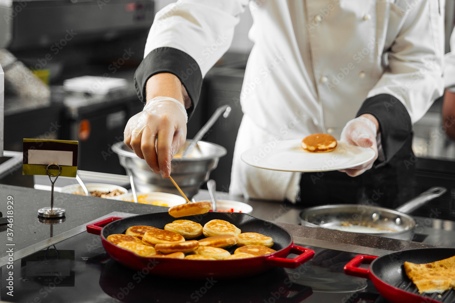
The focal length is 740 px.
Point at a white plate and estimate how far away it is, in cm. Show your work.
Location: (305, 158)
Endpoints: (242, 157), (373, 157)
Size in pixels = 373 − 242 = 131 px
Physical size ≈ 26.3 cm
Distance = focal length × physical size ÷ size in pixels = 740 × 26.3 ÷ 131 = 148.6 cm
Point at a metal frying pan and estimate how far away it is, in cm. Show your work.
Location: (201, 265)
Endpoints: (87, 230), (312, 254)
Size in pixels = √((312 − 87)² + (254 − 230)²) = 226 px
Physical size ≈ 34.6 cm
Distance = focal length × physical size ÷ size in pixels = 740 × 34.6 ÷ 226 = 113.3 cm
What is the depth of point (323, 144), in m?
1.527
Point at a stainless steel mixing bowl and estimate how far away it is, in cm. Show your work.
Location: (179, 168)
Endpoints: (127, 171), (217, 164)
Size in pixels = √((217 − 127)² + (171 − 164)²) = 90 px
Physical size ≈ 21.0 cm
Distance = focal length × physical size ÷ size in pixels = 740 × 21.0 ÷ 90 = 172.7 cm
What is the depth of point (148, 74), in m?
1.455
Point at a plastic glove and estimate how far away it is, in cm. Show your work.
Location: (158, 133)
Endpoints: (149, 166), (167, 96)
Size in pixels = √((167 − 149)² + (166 − 96)²) = 72 px
Physical size ≈ 12.8 cm
Distance = focal length × physical size ÷ size in pixels = 740 × 12.8 ÷ 72 = 131.6 cm
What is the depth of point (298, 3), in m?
1.760
